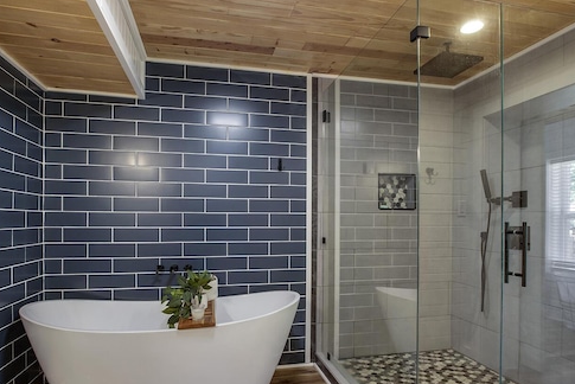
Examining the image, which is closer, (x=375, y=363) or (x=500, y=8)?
(x=500, y=8)

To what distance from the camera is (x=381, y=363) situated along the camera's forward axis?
8.36 feet

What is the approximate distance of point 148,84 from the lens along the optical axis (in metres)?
2.82

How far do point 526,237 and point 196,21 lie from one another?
2501 millimetres

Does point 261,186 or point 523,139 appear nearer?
point 523,139

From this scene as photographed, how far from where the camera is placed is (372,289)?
2.68m

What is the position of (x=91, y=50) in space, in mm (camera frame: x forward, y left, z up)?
(2112, 1129, 811)

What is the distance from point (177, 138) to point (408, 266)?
6.46 feet

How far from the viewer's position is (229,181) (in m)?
2.92

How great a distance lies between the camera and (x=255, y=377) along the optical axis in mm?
2233

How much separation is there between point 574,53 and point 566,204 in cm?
92

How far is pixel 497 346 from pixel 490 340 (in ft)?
0.30

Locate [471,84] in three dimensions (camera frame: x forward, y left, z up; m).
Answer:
(2.57, -1.28, 0.74)

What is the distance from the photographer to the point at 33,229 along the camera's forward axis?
2503 mm

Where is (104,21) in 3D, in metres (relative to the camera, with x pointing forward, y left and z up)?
(1.78, 0.88, 0.82)

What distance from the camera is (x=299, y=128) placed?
3092mm

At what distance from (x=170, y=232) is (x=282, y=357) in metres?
1.40

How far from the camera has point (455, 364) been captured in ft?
8.65

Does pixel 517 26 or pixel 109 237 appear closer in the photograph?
pixel 517 26

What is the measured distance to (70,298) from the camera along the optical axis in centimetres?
264

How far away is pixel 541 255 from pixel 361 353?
1.40 meters
